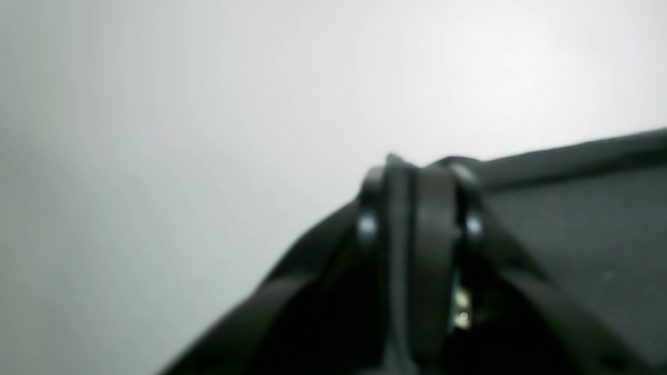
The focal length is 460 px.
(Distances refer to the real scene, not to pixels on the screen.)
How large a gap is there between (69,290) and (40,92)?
0.233ft

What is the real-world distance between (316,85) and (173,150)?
0.05 metres

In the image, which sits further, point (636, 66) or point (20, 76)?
point (20, 76)

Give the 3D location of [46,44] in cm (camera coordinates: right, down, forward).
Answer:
(-9.9, -5.0, 18.6)

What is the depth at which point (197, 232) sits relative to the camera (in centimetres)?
16.0

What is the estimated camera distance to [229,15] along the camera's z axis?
0.534 ft

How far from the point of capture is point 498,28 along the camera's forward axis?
0.442ft

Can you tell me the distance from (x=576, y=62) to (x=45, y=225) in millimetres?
185

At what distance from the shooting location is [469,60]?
0.14 meters

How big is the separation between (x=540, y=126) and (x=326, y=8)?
7.7cm

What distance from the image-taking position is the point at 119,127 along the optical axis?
172 millimetres

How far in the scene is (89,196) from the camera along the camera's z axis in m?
0.17

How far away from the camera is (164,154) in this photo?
16.6 cm

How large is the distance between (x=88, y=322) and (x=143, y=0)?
0.11 m

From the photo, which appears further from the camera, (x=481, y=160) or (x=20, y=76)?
(x=20, y=76)

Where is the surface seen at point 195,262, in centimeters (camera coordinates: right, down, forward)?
(-4.4, 2.5, 15.9)

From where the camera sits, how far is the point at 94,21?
17.9 centimetres

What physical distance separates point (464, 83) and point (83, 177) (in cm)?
13.4

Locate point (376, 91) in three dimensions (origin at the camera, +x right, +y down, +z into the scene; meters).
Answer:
(0.014, -0.029, 0.144)

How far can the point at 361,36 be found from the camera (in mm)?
148
